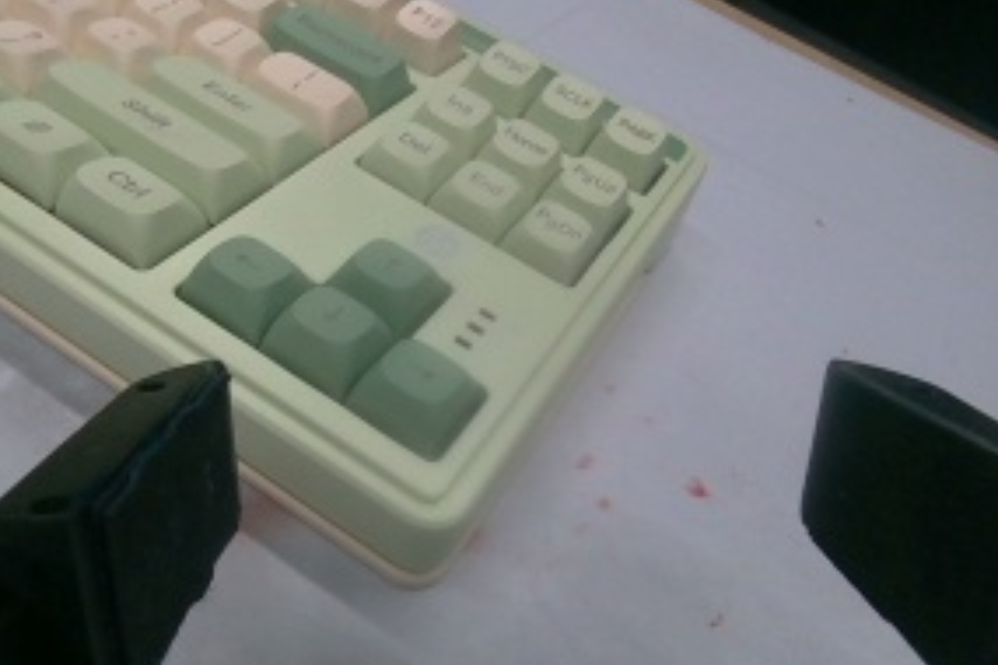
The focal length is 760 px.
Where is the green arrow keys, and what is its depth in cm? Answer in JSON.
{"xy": [334, 327], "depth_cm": 13.4}
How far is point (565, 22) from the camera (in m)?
0.336
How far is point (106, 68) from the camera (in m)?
0.170
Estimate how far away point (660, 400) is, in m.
0.190
